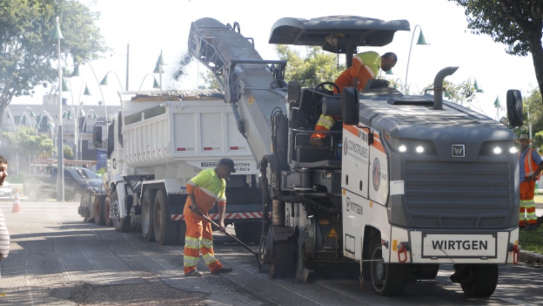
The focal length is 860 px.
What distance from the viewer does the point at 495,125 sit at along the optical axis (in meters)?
8.82

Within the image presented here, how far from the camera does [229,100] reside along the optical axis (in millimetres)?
13555

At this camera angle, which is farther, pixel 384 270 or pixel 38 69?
pixel 38 69

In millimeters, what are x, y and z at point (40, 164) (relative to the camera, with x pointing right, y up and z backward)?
(-14742, -704, -55125)

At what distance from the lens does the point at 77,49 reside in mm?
51781

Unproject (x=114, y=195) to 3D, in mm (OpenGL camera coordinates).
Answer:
(-3670, -999, -20203)

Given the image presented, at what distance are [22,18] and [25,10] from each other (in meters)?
0.58

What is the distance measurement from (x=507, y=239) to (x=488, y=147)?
0.93 m

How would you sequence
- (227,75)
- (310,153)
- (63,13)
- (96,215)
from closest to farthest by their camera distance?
(310,153), (227,75), (96,215), (63,13)

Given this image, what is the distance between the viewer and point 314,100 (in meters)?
10.8

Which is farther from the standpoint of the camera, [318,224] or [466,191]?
[318,224]

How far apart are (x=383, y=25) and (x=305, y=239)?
2.85m

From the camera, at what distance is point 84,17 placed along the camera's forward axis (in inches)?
2040

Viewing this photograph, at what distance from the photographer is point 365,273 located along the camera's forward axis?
10477mm

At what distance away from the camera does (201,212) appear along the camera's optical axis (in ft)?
39.7

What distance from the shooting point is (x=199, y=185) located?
1212cm

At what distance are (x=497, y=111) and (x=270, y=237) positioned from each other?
153 ft

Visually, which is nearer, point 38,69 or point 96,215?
point 96,215

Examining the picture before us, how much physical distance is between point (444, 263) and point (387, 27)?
3.57 m

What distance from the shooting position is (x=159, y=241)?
16.2 m

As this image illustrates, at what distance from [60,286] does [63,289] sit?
31 centimetres

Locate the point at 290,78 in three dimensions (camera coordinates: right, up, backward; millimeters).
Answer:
(758, 2975, -34562)

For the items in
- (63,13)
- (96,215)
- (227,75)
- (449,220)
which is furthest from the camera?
(63,13)
